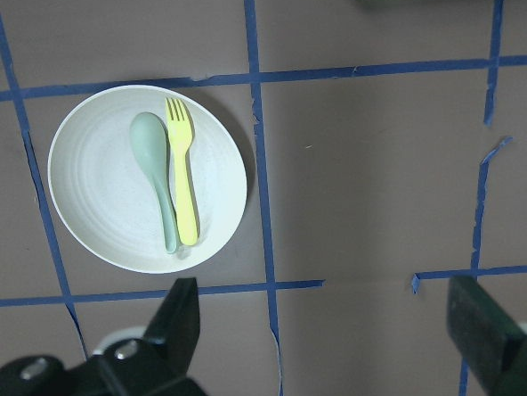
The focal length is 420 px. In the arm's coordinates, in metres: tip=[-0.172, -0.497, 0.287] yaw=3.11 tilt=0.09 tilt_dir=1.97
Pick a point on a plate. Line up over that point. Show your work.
Plate: at (105, 202)
Going straight down, the gripper lands at: (298, 142)
Gap right in the image: about -0.208 m
Gap up in the image: about -0.061 m
Image right, in the arm's axes = (cos(yaw), sin(yaw)) = (cos(3.11), sin(3.11)) = (-1.000, 0.032)
Image up, in the arm's axes = (-sin(yaw), cos(yaw)) = (-0.032, -1.000)
Move = gap right * image right + gap up * image up = -0.208 * (-1.000, 0.032) + (-0.061) * (-0.032, -1.000) = (0.210, 0.054) m
Goal = tip + move = (-0.172, -0.497) + (0.210, 0.054) = (0.038, -0.443) m
Length of the move = sqrt(0.210^2 + 0.054^2) = 0.217 m
Already lined up (within 0.02 m)? 0.217 >= 0.02, so no
